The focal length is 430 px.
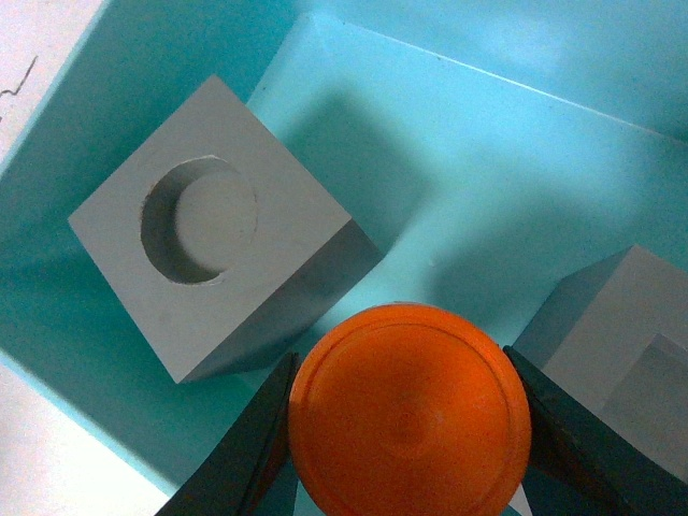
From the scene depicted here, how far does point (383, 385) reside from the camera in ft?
0.27

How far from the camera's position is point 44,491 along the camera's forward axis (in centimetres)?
25.4

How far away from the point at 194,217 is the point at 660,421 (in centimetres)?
18.6

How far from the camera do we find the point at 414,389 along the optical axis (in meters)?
0.08

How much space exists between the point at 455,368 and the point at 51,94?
18.7 cm

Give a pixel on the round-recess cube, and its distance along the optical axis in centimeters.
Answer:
(214, 226), 17.9 centimeters

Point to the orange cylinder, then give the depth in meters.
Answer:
(409, 416), 0.081 meters

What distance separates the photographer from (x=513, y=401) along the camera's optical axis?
78 millimetres

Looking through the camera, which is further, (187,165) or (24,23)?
(24,23)

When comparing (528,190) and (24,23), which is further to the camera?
(24,23)

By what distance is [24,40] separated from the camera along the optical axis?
329mm

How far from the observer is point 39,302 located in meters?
0.19

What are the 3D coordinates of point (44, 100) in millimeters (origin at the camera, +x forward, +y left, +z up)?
(170, 120, 65)

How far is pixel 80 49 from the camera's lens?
0.564ft

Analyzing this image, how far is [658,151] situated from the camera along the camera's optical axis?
0.21 meters

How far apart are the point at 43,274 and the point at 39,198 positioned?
0.04 metres

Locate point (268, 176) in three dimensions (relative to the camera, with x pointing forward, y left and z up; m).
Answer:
(0.166, 0.030, 0.033)

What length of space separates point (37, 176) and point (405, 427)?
0.18m
